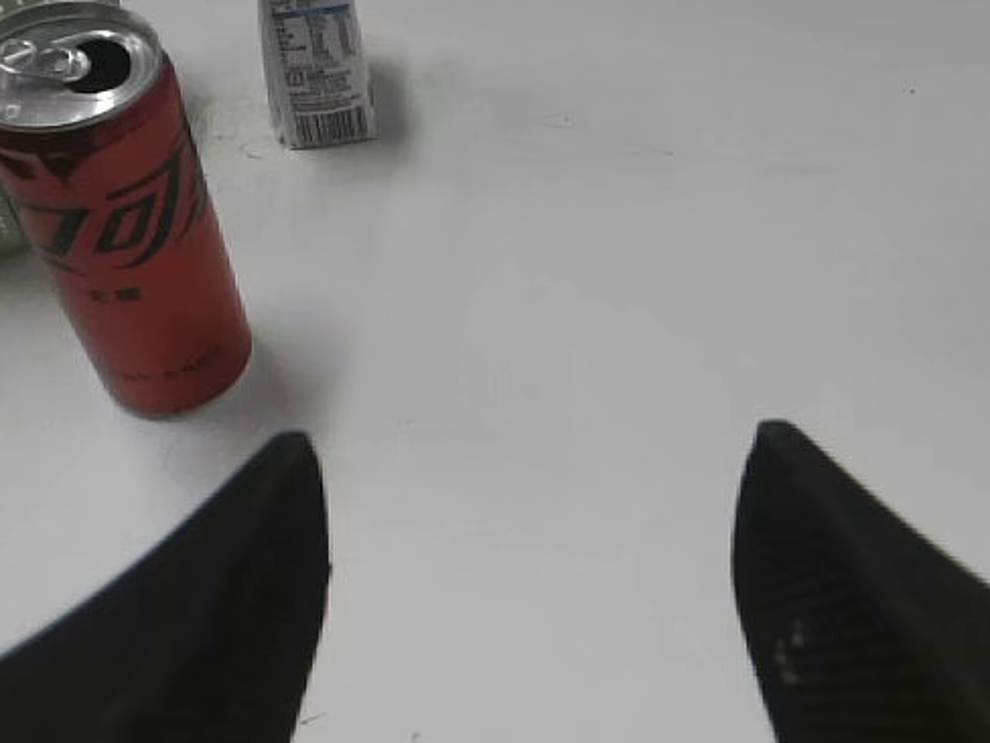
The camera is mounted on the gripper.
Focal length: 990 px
Query: What's the biggest dimension of the can seen at [114, 214] in inches?
Result: 5.7 in.
Query: Give me the range from the camera to the carton seen at [309, 31]. (in inches)
Result: 16.1 in.
Query: Looking at the can seen at [114, 214], how wide is it in inches?
Result: 2.1 in.
Query: Roughly how far is the carton seen at [309, 31] from the can seen at [114, 214] in the actual scene in inches?
Result: 5.9 in.
